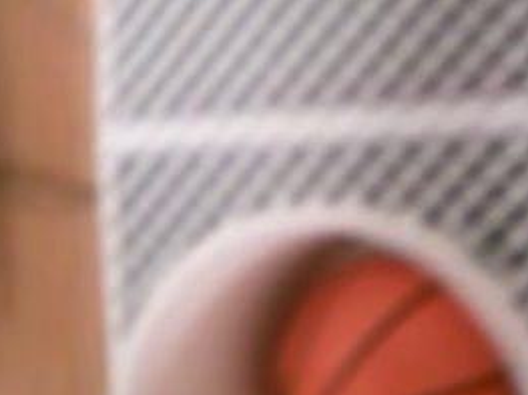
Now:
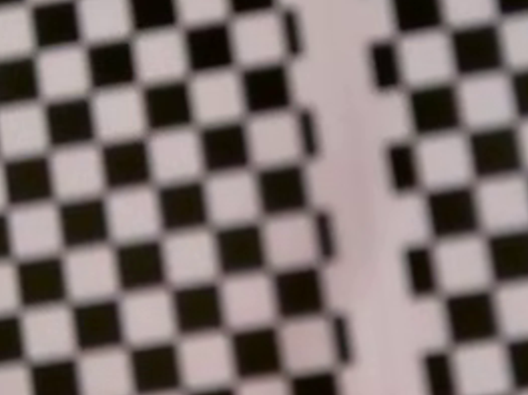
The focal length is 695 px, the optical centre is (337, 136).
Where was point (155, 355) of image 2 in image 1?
out of view
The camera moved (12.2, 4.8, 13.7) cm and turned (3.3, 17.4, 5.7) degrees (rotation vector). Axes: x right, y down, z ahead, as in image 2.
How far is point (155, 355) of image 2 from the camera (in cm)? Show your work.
In image 1: out of view, so can't triangulate
Depth by eye ≈ 9.2 cm
